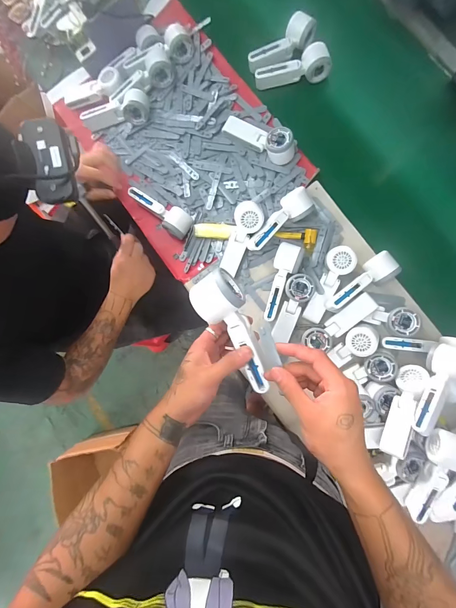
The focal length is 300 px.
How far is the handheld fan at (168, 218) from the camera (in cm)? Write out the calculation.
Endpoints: (130, 187), (185, 237)
Physical size ≈ 17.2 cm
Size in pixels = √((185 − 130)² + (237 − 187)²) = 74 px
Depth = focal length × physical size ÷ size in pixels = 300 × 17.2 ÷ 74 = 69.7 cm
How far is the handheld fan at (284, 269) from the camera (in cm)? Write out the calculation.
Endpoints: (294, 244), (266, 321)
Physical size ≈ 17.1 cm
Size in pixels = √((294 − 266)² + (321 − 244)²) = 82 px
Depth = focal length × physical size ÷ size in pixels = 300 × 17.1 ÷ 82 = 62.6 cm
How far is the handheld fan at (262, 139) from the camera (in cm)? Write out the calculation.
Endpoints: (228, 117), (294, 157)
Physical size ≈ 16.8 cm
Size in pixels = √((294 − 228)² + (157 − 117)²) = 77 px
Depth = focal length × physical size ÷ size in pixels = 300 × 16.8 ÷ 77 = 65.5 cm
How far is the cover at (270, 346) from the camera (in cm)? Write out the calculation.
Endpoints: (260, 326), (274, 367)
Physical size ≈ 5.3 cm
Size in pixels = √((274 − 260)² + (367 − 326)²) = 43 px
Depth = focal length × physical size ÷ size in pixels = 300 × 5.3 ÷ 43 = 37.0 cm
